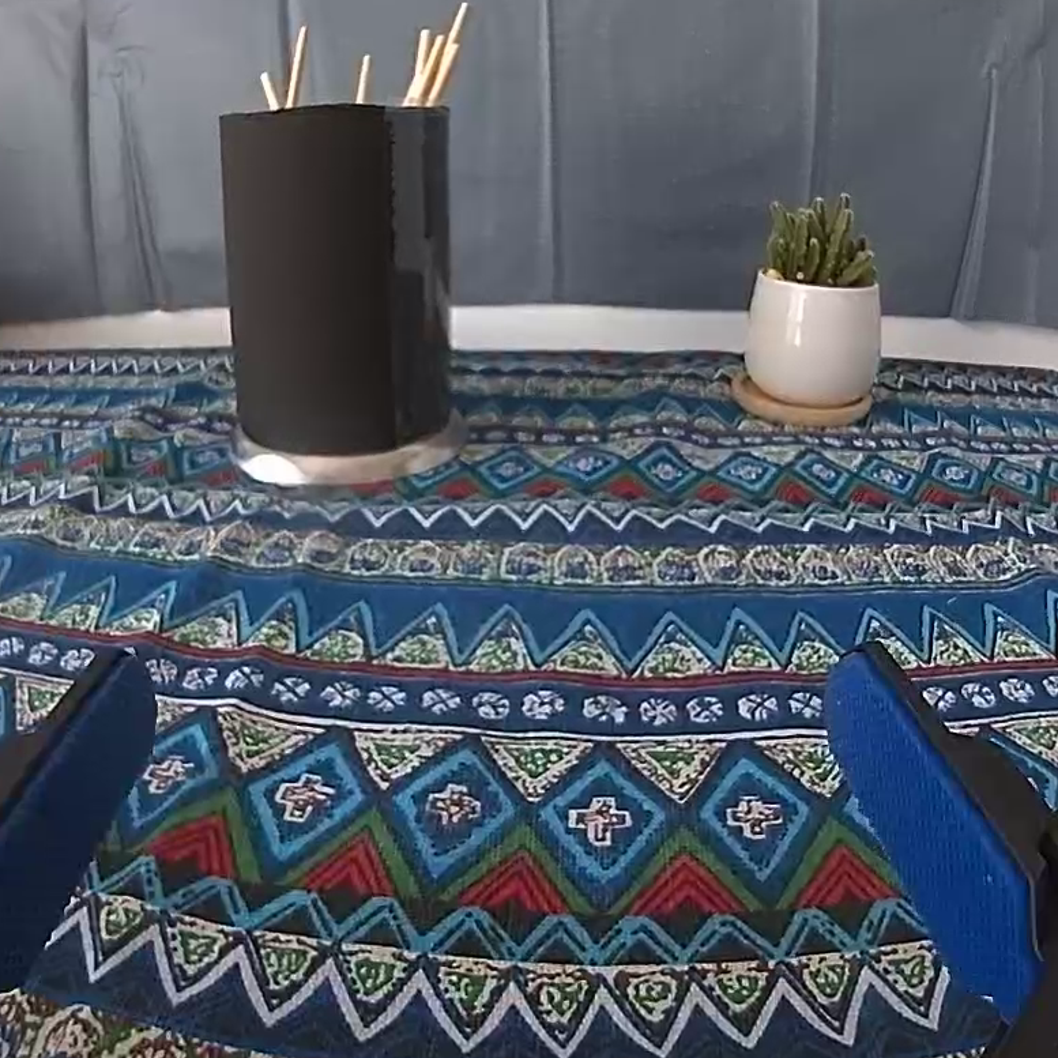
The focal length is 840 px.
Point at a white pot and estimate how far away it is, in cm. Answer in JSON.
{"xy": [810, 339], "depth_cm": 41.7}
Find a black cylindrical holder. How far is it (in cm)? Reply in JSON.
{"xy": [334, 191], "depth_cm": 32.9}
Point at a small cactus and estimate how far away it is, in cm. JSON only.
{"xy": [819, 247], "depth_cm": 42.1}
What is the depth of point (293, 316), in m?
0.350
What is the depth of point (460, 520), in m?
0.319
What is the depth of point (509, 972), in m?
0.139
